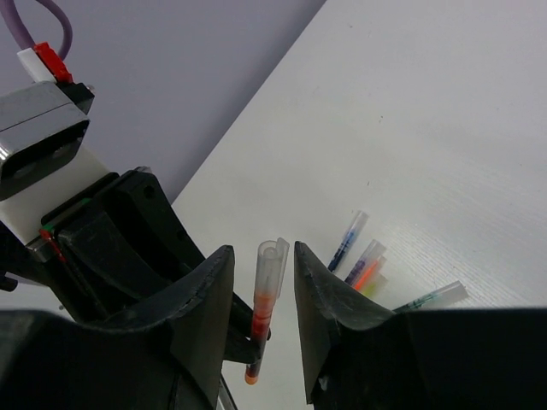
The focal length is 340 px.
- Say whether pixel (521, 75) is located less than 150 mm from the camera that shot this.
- Nope
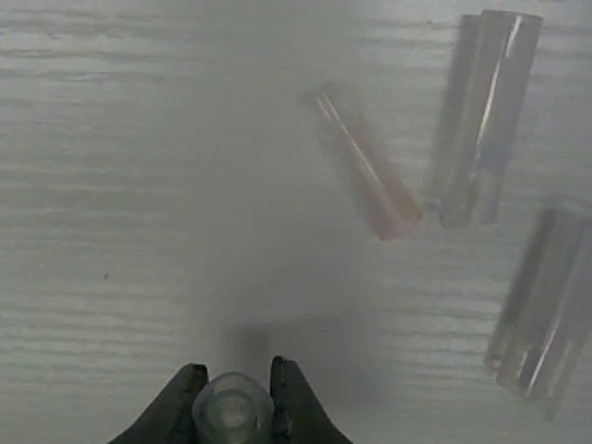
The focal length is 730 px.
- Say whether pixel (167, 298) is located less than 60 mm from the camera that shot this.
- Nope
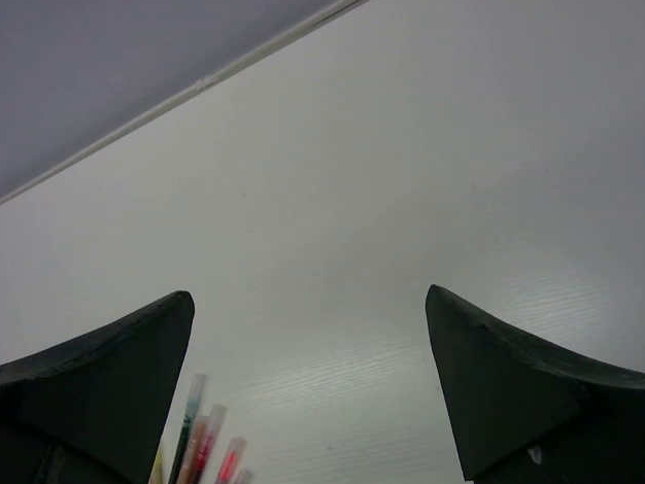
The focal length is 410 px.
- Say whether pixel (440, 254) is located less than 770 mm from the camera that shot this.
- Yep
